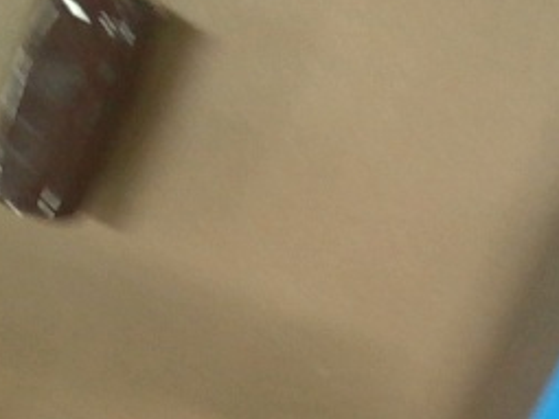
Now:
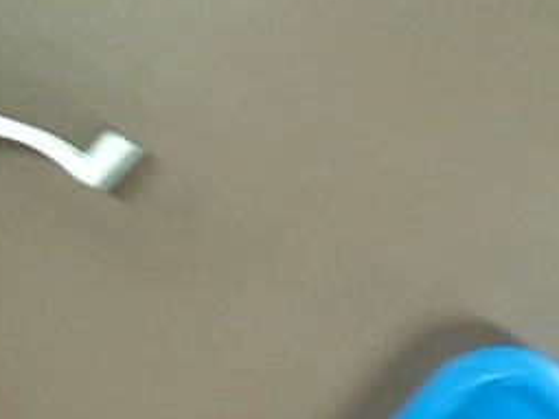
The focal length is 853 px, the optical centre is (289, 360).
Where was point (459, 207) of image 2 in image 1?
out of view
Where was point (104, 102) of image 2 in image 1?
out of view
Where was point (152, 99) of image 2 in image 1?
out of view
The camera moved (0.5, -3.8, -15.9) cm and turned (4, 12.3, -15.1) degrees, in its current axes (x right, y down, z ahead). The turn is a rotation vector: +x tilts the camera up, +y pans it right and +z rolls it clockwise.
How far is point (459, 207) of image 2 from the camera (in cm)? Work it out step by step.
Match in image 1: out of view, so can't triangulate
Depth ~ 36.7 cm
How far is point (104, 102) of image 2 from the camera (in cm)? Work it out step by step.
Match in image 1: out of view, so can't triangulate
Depth ~ 36.9 cm
